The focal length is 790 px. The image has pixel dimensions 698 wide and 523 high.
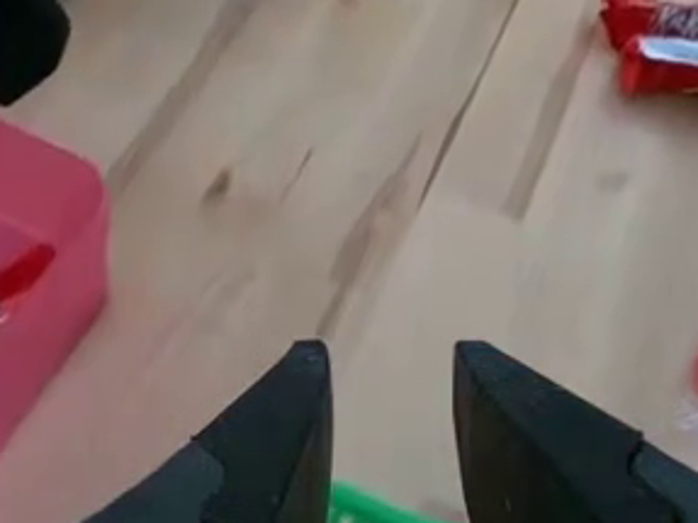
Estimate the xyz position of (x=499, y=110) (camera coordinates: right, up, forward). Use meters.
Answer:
(0.072, 0.073, 0.381)

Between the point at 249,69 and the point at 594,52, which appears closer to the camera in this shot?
the point at 249,69

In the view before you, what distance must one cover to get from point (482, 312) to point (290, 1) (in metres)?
0.20

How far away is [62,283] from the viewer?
0.845 feet

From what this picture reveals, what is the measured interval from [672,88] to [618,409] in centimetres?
16.9

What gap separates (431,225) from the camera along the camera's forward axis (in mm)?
345

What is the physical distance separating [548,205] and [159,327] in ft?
0.58

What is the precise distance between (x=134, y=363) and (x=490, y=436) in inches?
9.27

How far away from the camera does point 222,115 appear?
36.6cm

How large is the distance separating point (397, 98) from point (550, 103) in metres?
0.07

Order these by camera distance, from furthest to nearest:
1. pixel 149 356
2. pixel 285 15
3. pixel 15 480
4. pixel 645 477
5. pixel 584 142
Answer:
pixel 285 15
pixel 584 142
pixel 149 356
pixel 15 480
pixel 645 477

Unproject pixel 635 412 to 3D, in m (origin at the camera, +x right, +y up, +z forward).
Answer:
(0.111, -0.058, 0.311)

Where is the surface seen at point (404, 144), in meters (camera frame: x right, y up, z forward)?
(0.026, 0.054, 0.366)

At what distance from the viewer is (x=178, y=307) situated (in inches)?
12.43

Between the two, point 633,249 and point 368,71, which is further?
point 368,71

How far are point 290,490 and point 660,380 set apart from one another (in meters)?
0.28

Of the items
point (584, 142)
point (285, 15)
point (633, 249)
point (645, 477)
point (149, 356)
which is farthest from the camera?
point (285, 15)

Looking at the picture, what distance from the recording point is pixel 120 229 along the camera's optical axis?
0.33m

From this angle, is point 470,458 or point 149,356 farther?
point 149,356

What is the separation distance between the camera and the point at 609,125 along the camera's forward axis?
1.253ft

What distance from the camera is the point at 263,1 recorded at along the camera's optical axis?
0.41 meters

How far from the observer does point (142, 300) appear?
31.6cm

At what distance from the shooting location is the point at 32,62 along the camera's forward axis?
0.592 ft
